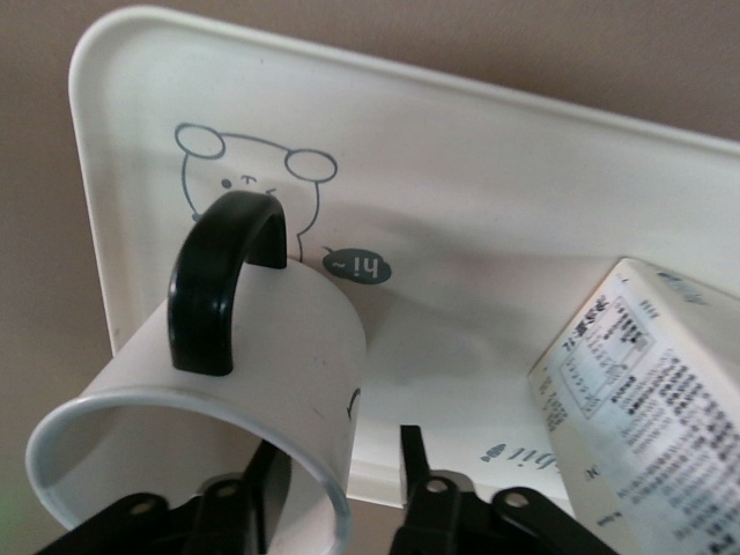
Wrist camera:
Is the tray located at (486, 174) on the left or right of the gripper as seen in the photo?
right
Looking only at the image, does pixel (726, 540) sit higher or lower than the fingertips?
lower
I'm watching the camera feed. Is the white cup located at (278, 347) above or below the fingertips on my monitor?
above
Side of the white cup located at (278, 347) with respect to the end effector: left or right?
left
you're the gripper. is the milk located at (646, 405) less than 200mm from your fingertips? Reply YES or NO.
YES
